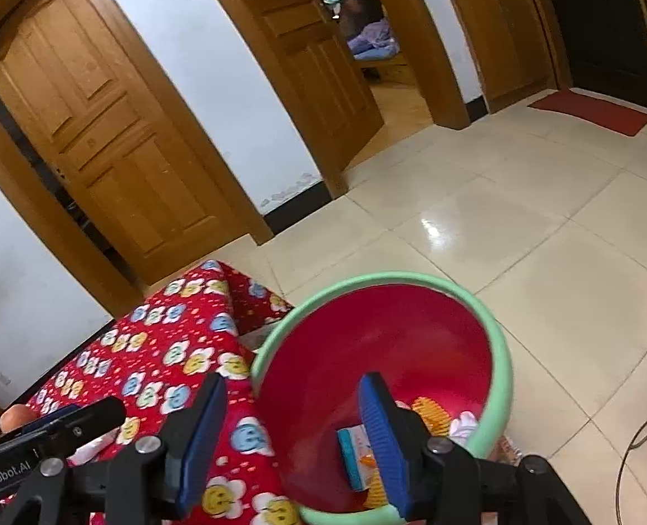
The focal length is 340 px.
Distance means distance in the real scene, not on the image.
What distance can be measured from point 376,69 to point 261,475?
3.96 metres

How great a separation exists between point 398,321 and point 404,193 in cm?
124.5

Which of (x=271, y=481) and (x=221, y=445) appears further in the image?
(x=221, y=445)

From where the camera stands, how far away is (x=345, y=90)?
1987 mm

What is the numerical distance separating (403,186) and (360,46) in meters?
3.00

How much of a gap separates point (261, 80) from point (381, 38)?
2.79 metres

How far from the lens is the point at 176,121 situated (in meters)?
1.30

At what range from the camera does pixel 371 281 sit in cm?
34.6

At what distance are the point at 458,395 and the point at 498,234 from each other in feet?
2.71

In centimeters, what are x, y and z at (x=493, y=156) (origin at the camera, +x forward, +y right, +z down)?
(143.3, 81.2, -51.3)

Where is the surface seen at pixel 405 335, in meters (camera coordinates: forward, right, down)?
(0.370, 0.093, 0.081)

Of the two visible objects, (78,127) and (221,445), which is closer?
(221,445)

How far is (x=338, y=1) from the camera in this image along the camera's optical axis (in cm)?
351.7

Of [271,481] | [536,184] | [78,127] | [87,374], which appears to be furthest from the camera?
[78,127]

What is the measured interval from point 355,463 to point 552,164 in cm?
145.4

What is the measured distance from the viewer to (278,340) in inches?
13.71

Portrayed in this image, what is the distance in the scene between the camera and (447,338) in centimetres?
33.7

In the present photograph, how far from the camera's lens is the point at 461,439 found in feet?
1.18

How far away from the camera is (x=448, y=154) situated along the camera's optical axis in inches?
63.42

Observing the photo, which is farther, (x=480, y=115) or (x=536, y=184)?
(x=480, y=115)

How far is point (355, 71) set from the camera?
81.04 inches

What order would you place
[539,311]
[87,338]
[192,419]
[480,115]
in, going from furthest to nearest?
1. [480,115]
2. [87,338]
3. [539,311]
4. [192,419]

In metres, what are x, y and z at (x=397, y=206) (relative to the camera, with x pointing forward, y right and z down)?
(1.448, 0.321, -0.243)
